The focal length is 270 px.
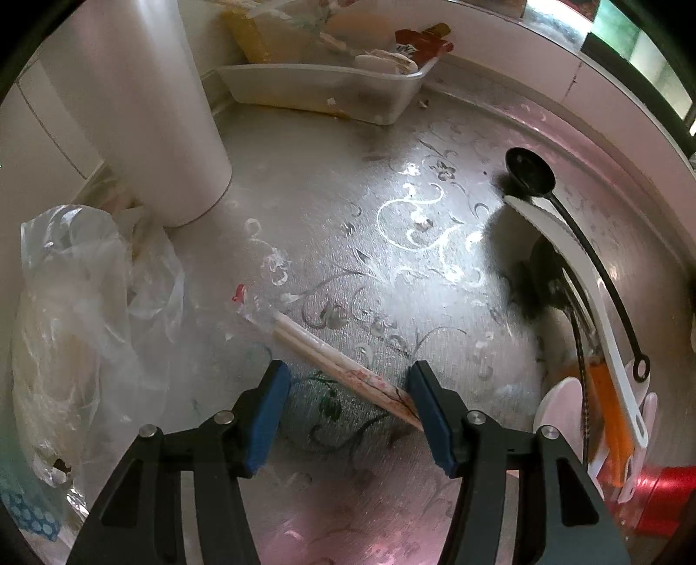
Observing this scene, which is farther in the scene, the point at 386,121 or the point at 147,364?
the point at 386,121

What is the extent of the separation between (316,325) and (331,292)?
0.063 feet

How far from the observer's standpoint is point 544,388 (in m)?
0.117

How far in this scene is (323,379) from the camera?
4.85 inches

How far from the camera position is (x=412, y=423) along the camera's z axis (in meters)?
0.109

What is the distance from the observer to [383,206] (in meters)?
0.158

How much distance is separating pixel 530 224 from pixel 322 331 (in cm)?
16.3

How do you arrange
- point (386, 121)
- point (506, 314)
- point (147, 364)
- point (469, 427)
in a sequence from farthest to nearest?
point (386, 121) > point (506, 314) > point (147, 364) > point (469, 427)

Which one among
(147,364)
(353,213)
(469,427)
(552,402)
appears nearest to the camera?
(469,427)

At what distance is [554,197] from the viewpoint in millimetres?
137

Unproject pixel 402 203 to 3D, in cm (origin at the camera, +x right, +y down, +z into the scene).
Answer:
(3.5, -6.0, 15.9)

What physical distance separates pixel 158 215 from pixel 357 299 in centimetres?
14.4

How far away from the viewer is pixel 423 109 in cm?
20.1

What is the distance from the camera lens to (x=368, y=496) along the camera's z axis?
102 mm

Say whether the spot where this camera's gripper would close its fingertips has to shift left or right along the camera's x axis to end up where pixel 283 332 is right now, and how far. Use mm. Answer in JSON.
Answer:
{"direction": "left", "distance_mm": 32}

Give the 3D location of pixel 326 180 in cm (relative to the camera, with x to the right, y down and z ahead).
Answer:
(-1.4, -7.9, 16.6)

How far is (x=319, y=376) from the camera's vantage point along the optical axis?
12.4 centimetres

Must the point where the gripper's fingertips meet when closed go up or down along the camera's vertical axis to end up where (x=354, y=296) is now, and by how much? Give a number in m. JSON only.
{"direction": "up", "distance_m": 0.036}

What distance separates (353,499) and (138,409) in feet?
0.381

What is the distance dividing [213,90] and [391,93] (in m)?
0.185

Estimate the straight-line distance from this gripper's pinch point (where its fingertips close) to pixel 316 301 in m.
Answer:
0.037

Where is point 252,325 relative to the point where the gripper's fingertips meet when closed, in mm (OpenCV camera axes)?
(-48, -21, 1)

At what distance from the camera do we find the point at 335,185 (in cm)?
16.4

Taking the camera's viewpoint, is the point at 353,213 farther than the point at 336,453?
Yes

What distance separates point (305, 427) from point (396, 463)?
4.7 cm

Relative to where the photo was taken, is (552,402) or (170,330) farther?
(170,330)

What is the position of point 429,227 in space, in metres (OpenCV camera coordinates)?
(0.050, -0.042, 0.152)
